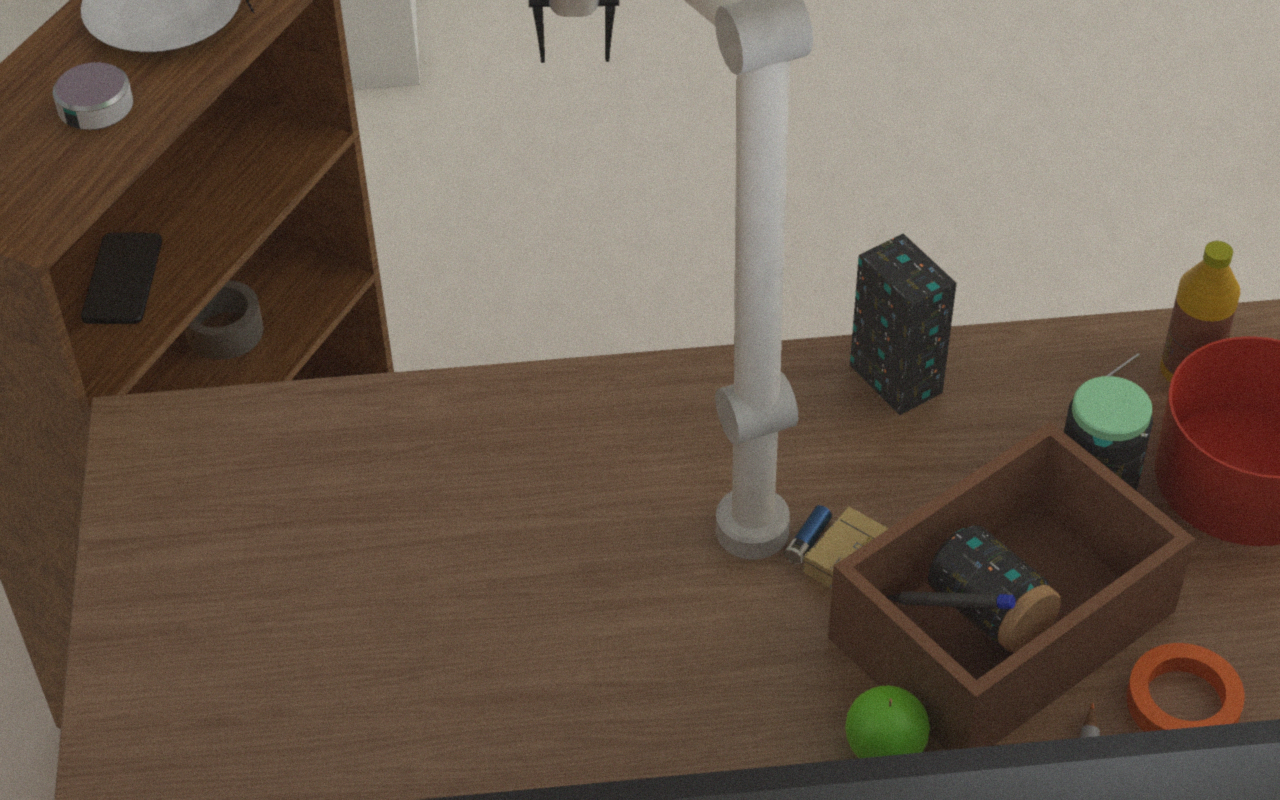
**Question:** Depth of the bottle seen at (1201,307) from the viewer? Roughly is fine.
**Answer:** In this image, the depth of the bottle seen at (1201,307) is roughly 2.4 m.

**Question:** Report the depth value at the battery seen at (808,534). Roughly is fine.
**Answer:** The camera is separated from the battery seen at (808,534) by 2.3 m.

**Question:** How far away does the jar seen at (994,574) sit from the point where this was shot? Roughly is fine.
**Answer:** From the viewpoint of this photo, the jar seen at (994,574) is 2.1 m away.

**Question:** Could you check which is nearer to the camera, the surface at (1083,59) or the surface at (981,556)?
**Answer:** Of the surface at (1083,59) and the surface at (981,556), the camera is closer to the surface at (981,556).

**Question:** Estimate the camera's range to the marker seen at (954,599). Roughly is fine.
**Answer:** Looking through the camera, the marker seen at (954,599) is about 2.1 m away.

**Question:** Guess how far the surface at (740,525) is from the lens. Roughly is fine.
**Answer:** The surface at (740,525) is at a depth of 2.3 m.

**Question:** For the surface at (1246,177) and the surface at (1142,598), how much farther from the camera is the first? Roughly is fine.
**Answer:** The extra depth of the surface at (1246,177) over the surface at (1142,598) is 1.7 m.

